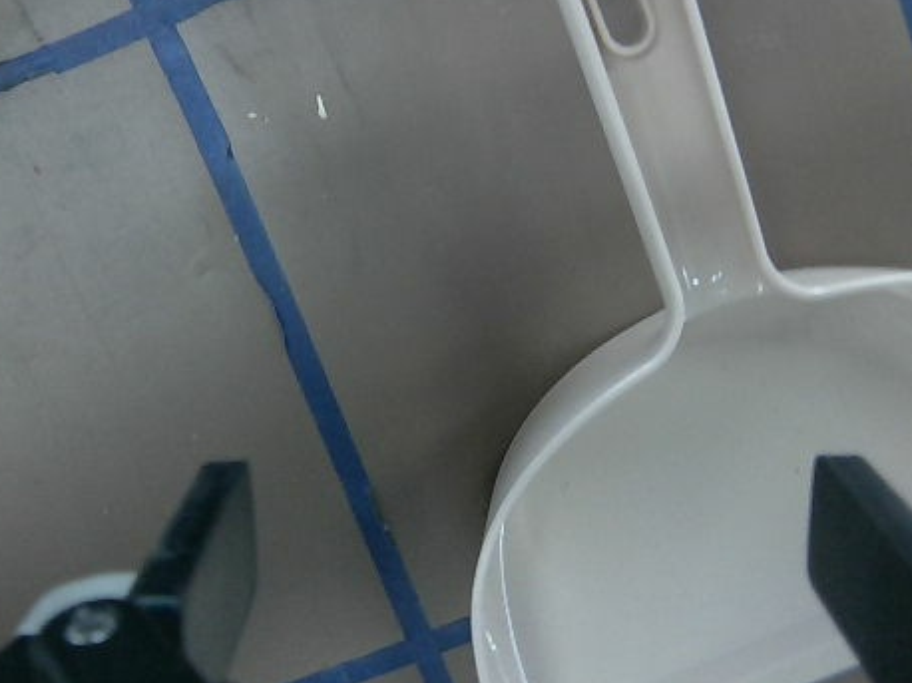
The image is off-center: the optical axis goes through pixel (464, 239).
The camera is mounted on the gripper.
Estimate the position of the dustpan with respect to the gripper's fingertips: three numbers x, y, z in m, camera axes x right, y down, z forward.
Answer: (0.054, 0.088, 0.176)
